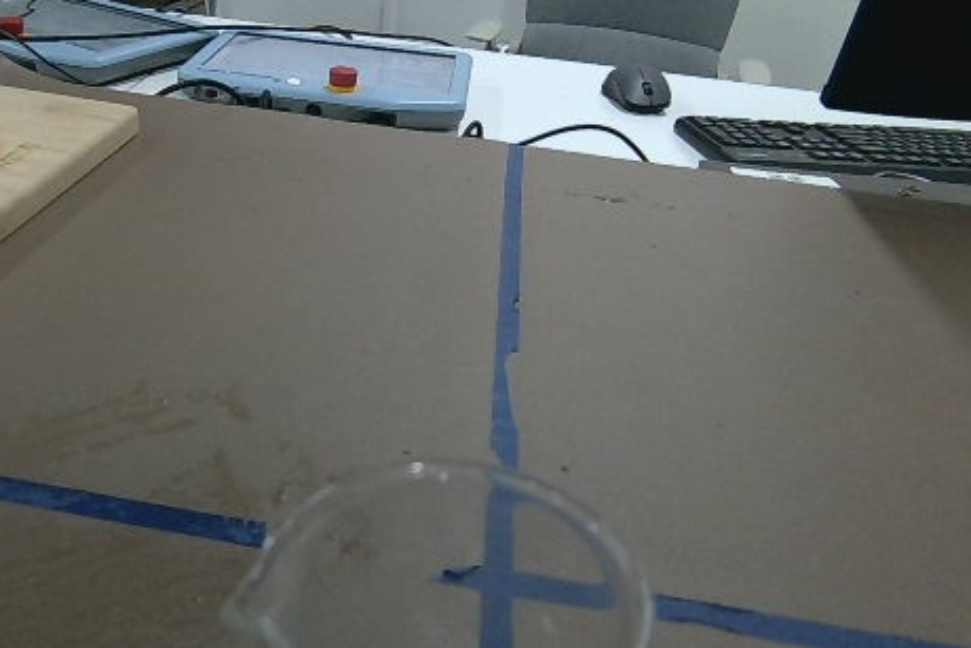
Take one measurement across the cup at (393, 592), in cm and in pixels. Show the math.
True size ≈ 11.9 cm
Edges: (235, 592), (646, 592)
Apparent size = 646 − 235 = 411 px
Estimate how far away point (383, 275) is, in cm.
45.7
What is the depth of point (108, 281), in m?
0.43
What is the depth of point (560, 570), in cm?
21.3
